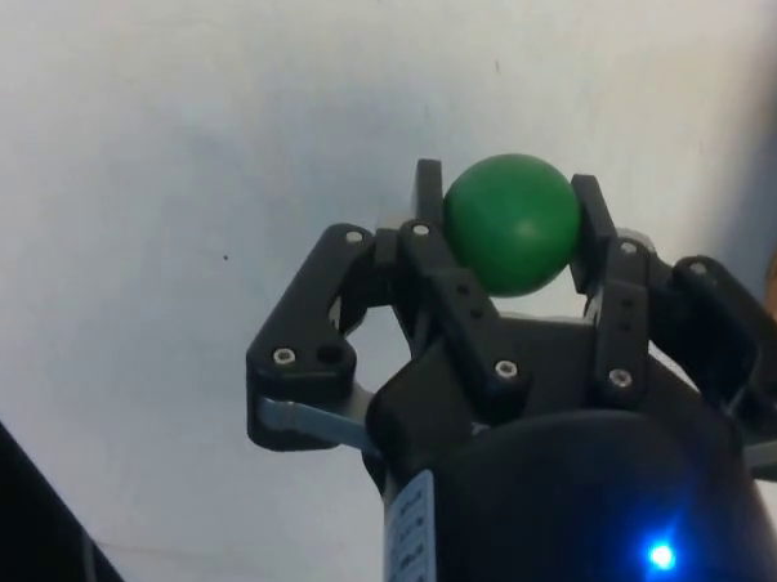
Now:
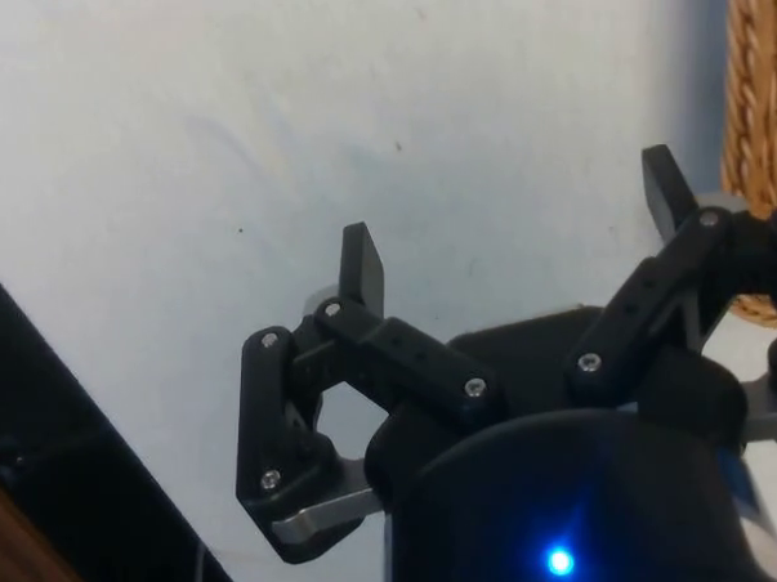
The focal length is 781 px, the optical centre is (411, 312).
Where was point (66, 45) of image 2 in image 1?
[44, 27]
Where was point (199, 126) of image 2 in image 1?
[201, 143]
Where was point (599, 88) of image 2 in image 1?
[658, 165]
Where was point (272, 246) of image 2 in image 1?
[260, 277]
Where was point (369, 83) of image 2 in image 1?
[417, 126]
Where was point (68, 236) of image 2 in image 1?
[1, 241]
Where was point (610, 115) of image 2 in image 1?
[660, 192]
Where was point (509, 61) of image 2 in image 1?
[575, 126]
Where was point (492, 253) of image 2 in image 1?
[503, 306]
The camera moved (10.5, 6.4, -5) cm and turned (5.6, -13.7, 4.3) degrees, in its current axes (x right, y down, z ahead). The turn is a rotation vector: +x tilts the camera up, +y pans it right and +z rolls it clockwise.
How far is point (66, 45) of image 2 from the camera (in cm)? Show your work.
Match in image 1: (44, 27)
Lens distortion: small
Without the rotation = (44, 27) rotated by (-5.6, 13.7, -4.3) degrees = (244, 148)
Disparity in x = 244 - 66 = 178 px
Pixels from centre = 244 - 411 = -167 px
Depth = (focal length × move right - pixels from centre × move ahead) / disparity = (781 × 10.5 - (-167) × (-5)) / 178 = (8200.5 - 835) / 178 = 7365.5 / 178 = 41.4 cm
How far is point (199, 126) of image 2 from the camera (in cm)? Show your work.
Match in image 1: (201, 143)
Lens distortion: small
Without the rotation = (201, 143) rotated by (-5.6, 13.7, -4.3) degrees = (386, 235)
Disparity in x = 386 - 199 = 187 px
Pixels from centre = 386 - 411 = -25 px
Depth = (focal length × move right - pixels from centre × move ahead) / disparity = (781 × 10.5 - (-25) × (-5)) / 187 = (8200.5 - 125) / 187 = 8075.5 / 187 = 43.2 cm
